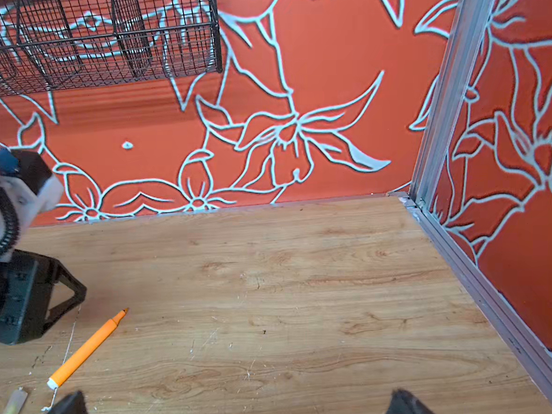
### If the yellow pen at <17, 399> were slid to the orange pen at <104, 331>, which way would it move in the image, down or up?
up

### Which horizontal direction in the frame leads the yellow pen at <17, 399> to the orange pen at <104, 331>?
right

